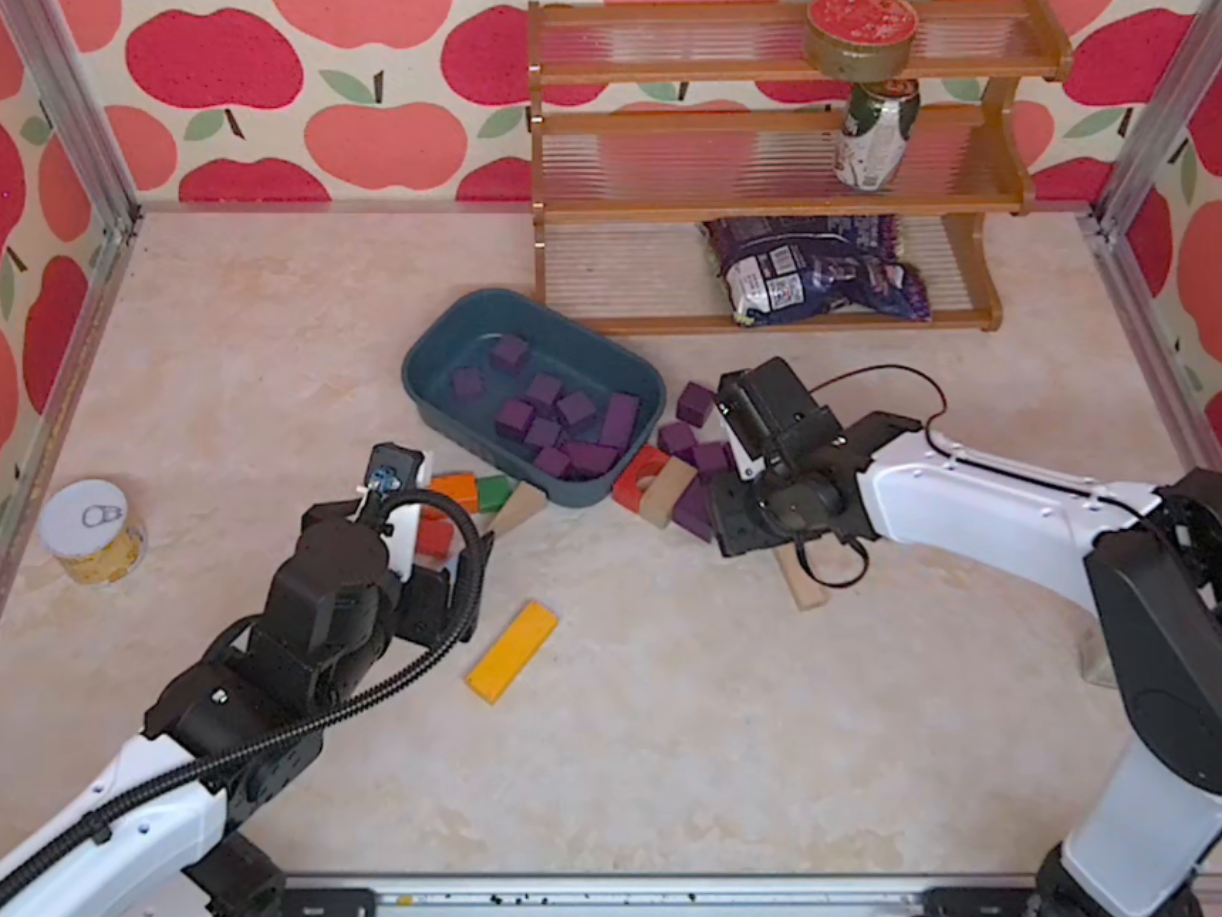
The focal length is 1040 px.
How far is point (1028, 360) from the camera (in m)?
1.10
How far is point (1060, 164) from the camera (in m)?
1.22
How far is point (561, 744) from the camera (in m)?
0.85
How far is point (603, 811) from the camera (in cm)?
82.0
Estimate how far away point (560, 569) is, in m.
0.95
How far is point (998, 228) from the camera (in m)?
1.21
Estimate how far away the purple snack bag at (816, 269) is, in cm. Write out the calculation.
Edge pixels: (718, 269), (915, 269)
Real size ~ 20.5 cm
Size in the image = 915 - 718 = 197 px
Distance from the camera = focal length * real size / size in the image = 1040 * 20.5 / 197 = 108.2 cm
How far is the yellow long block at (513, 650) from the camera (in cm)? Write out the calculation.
Edge pixels: (472, 691), (554, 609)
Real size ~ 9.5 cm
Size in the image = sqrt((554 - 472)**2 + (691 - 609)**2) = 116 px
Distance from the camera = focal length * real size / size in the image = 1040 * 9.5 / 116 = 85.2 cm
